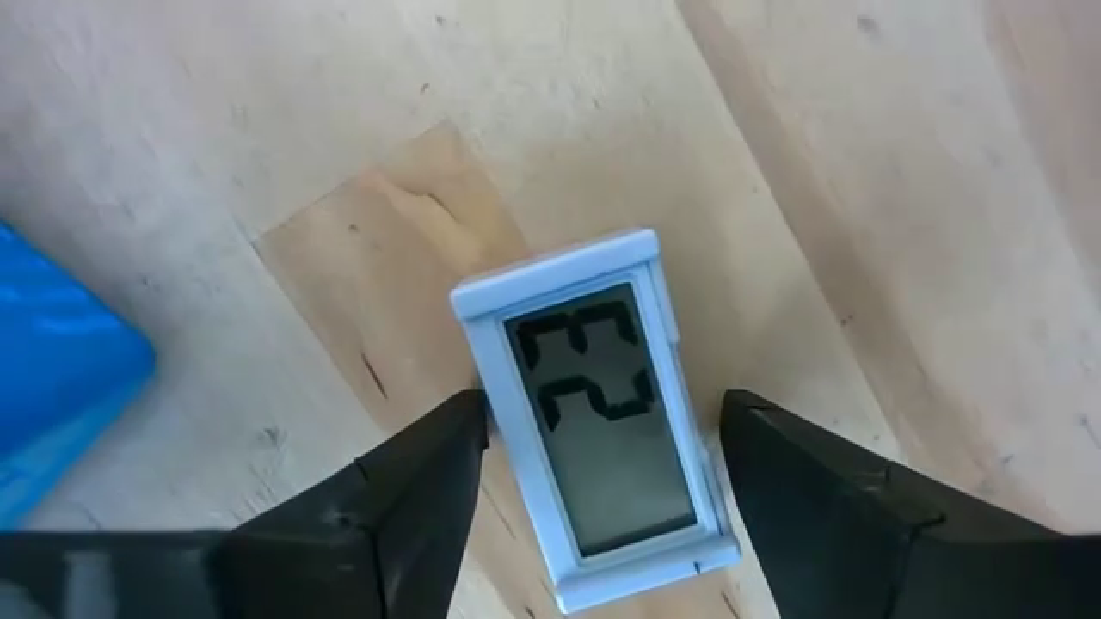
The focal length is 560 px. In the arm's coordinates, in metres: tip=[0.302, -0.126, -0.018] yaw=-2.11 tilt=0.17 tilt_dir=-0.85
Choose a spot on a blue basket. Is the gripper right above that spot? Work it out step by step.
Blue basket: pixel (74, 353)
Going straight down, the gripper lands at: (606, 412)
Offset right in the image: about -0.086 m
Offset up in the image: about 0.017 m
Image right, in the arm's axes = (cos(yaw), sin(yaw)) = (cos(-2.11), sin(-2.11)) = (-0.513, -0.858)
Image up, in the arm's axes = (-sin(yaw), cos(yaw)) = (0.858, -0.513)
Move = offset right * image right + offset up * image up = -0.086 * (-0.513, -0.858) + 0.017 * (0.858, -0.513) = (0.059, 0.065) m
New position = tip + move = (0.302, -0.126) + (0.059, 0.065) = (0.361, -0.061) m
Length of the move = sqrt(0.059^2 + 0.065^2) = 0.088 m
Lined up (within 0.02 m)? 0.088 >= 0.02, so no
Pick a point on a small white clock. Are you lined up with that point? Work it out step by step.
Small white clock: pixel (568, 320)
Going straight down, the gripper lands at: (606, 412)
Offset right in the image: about -0.008 m
Offset up in the image: about 0.021 m
Image right, in the arm's axes = (cos(yaw), sin(yaw)) = (cos(-2.11), sin(-2.11)) = (-0.513, -0.858)
Image up, in the arm's axes = (-sin(yaw), cos(yaw)) = (0.858, -0.513)
Move = offset right * image right + offset up * image up = -0.008 * (-0.513, -0.858) + 0.021 * (0.858, -0.513) = (0.022, -0.004) m
New position = tip + move = (0.302, -0.126) + (0.022, -0.004) = (0.324, -0.130) m
Length of the move = sqrt(0.022^2 + (-0.004)^2) = 0.022 m
Lined up (within 0.02 m)? 0.022 >= 0.02, so no
